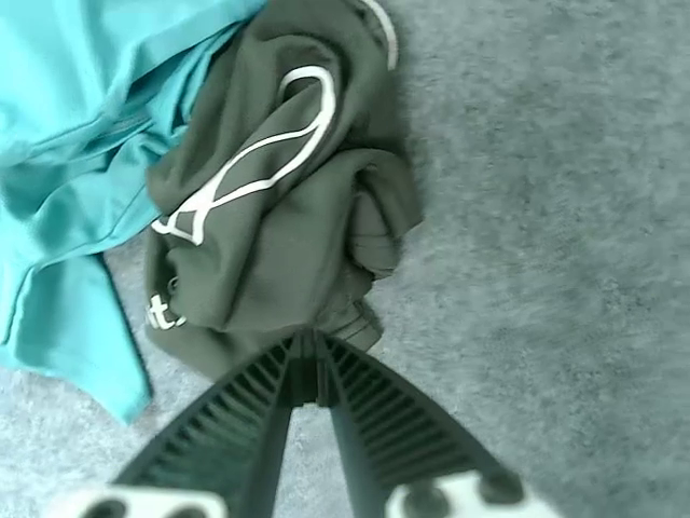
From where the camera sits, does the spot at pixel (x=353, y=409) lie nearer than the spot at pixel (x=640, y=130)?
Yes
So how far is the spot at pixel (x=36, y=392) from the spot at pixel (x=236, y=341)? Reply in plain English.
The spot at pixel (x=36, y=392) and the spot at pixel (x=236, y=341) are 118 millimeters apart.
Is the spot at pixel (x=207, y=323) more remote from the camera than the spot at pixel (x=171, y=439)?
Yes
Estimate depth: the spot at pixel (x=36, y=392). Reply in plain English.
The camera is separated from the spot at pixel (x=36, y=392) by 254 millimeters.
How far off is the spot at pixel (x=236, y=341) from whoever took this picture? Reply in plain English.
The spot at pixel (x=236, y=341) sits 223 millimeters from the camera.
please estimate depth for the spot at pixel (x=315, y=82)
Reply in plain English.
The camera's distance to the spot at pixel (x=315, y=82) comes out to 204 millimeters.
